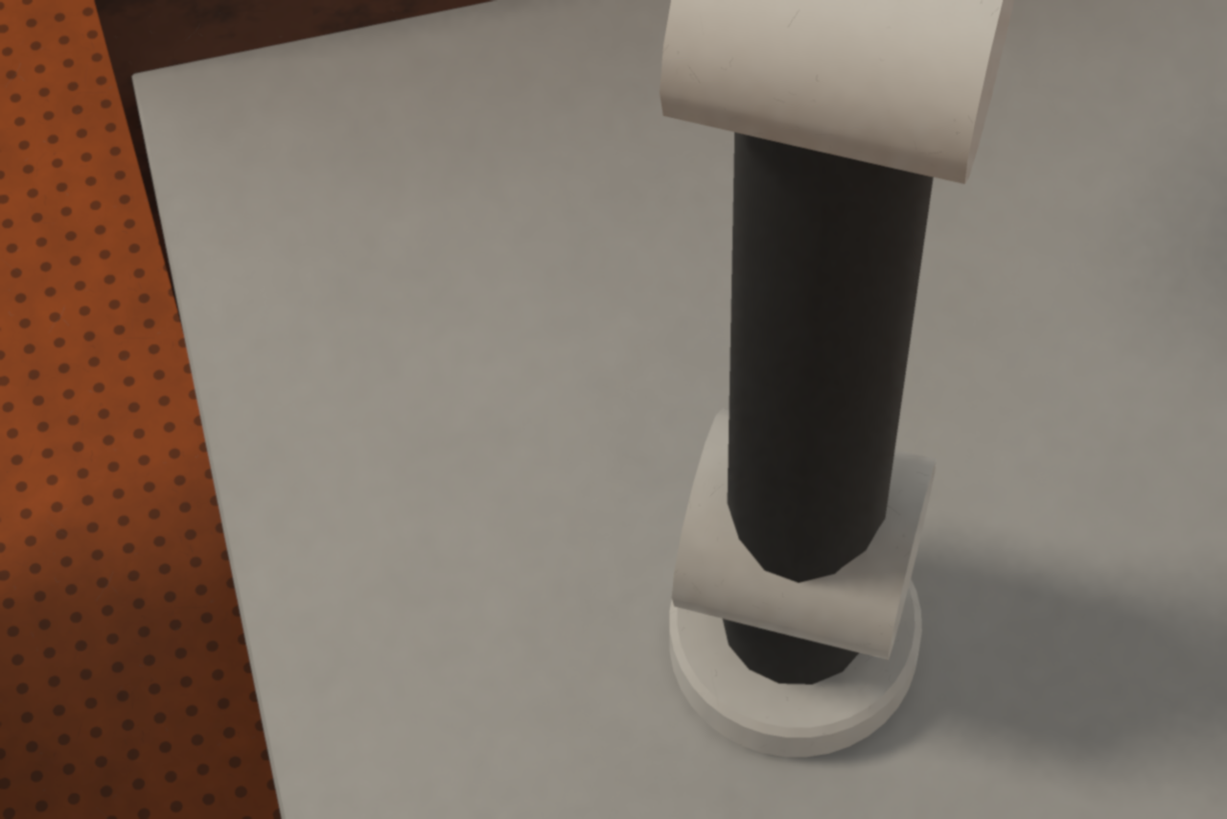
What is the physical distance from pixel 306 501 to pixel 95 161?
97.9 cm

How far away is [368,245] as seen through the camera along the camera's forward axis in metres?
1.77

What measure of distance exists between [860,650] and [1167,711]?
210 mm

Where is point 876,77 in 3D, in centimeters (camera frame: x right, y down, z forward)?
(9.0, -11.3, 104.4)

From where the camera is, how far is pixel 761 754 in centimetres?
162.1

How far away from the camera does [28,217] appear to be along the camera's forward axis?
2.57 m

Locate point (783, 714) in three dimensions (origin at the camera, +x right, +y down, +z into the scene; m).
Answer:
(0.089, 0.159, 1.594)

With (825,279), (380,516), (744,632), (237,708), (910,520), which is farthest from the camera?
(237,708)

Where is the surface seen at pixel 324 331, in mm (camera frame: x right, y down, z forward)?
(-165, -45, 1746)

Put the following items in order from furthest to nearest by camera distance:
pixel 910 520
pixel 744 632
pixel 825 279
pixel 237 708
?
pixel 237 708
pixel 744 632
pixel 910 520
pixel 825 279

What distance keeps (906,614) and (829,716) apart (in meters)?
0.07

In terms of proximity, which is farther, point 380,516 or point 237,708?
point 237,708

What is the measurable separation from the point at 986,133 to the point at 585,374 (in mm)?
286

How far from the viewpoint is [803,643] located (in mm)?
1556

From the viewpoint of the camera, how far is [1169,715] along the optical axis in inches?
64.14

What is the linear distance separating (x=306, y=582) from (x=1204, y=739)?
19.32 inches

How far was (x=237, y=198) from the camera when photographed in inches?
70.41

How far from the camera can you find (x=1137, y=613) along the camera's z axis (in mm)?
1658

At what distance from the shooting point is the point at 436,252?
1770mm

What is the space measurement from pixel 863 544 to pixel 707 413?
0.27 meters

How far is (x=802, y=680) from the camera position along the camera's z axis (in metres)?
1.60
